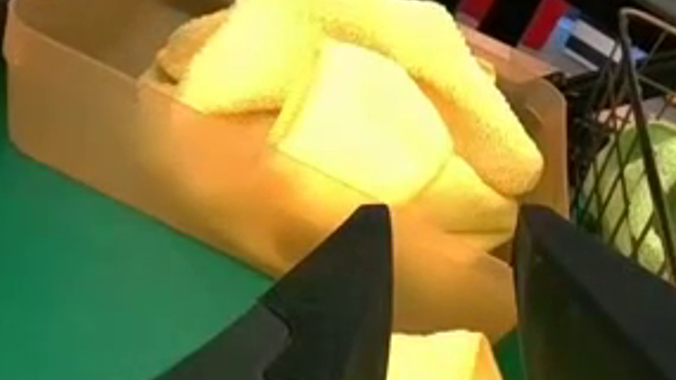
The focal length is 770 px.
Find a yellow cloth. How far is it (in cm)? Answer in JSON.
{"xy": [330, 55], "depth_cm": 31.7}
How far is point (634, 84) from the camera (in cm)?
35.0
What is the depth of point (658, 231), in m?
0.271
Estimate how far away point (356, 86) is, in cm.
31.3
